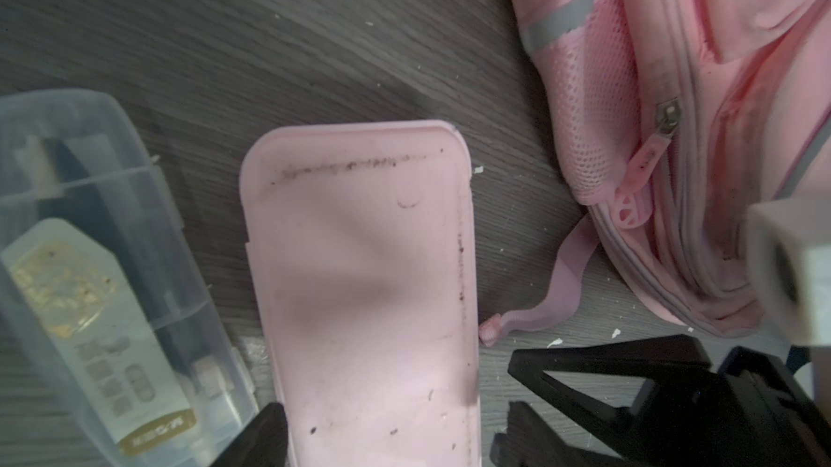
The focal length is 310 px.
If you stood in front of the camera facing into its lens, which hand would be on the side of the large soft pink fabric backpack seen at 682,66: right or left?
=> left
Suppose the photo fades out column by column, beginning on the right. Is the large soft pink fabric backpack seen at 682,66 gone before the middle of the picture?
=> yes
